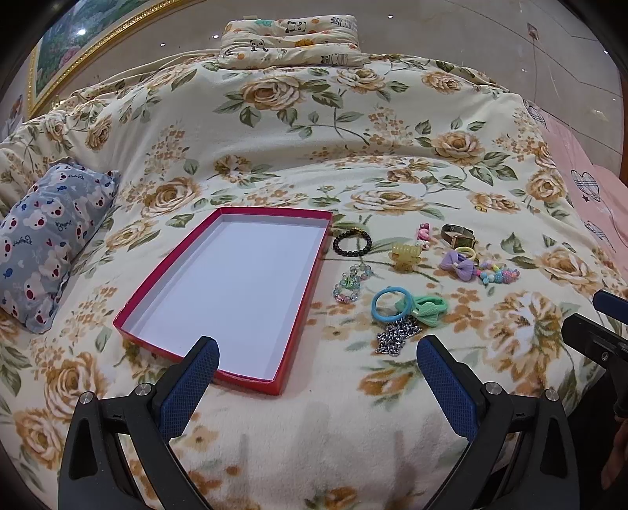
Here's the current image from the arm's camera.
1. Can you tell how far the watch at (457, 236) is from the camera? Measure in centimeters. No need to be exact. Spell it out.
thirty-two centimetres
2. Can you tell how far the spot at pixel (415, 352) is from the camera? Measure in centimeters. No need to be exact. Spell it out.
twenty centimetres
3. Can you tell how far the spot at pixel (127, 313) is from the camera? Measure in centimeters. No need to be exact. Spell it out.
twenty-three centimetres
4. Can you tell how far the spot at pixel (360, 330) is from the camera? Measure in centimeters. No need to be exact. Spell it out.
twenty-three centimetres
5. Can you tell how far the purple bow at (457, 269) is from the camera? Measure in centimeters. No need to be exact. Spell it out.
twenty-seven centimetres
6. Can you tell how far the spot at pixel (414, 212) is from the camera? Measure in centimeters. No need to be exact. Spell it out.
forty-one centimetres
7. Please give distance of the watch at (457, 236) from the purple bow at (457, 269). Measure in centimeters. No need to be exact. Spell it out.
eight centimetres
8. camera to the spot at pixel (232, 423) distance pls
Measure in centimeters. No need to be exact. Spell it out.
fifteen centimetres
